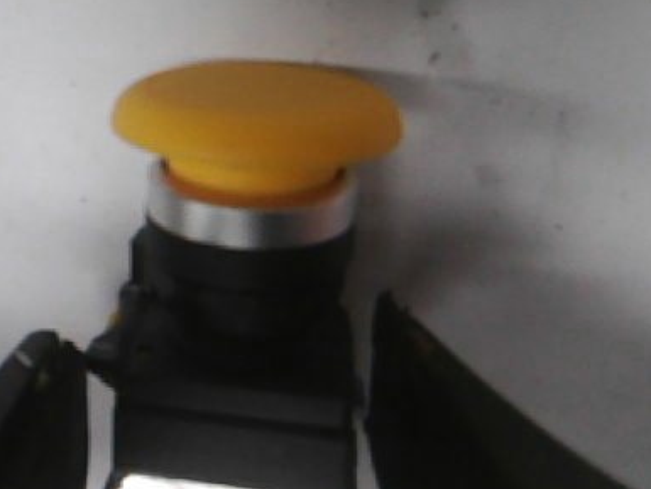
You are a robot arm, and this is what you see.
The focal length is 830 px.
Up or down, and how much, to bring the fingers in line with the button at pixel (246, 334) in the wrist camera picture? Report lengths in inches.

The button at pixel (246, 334) is 0.5 inches up.

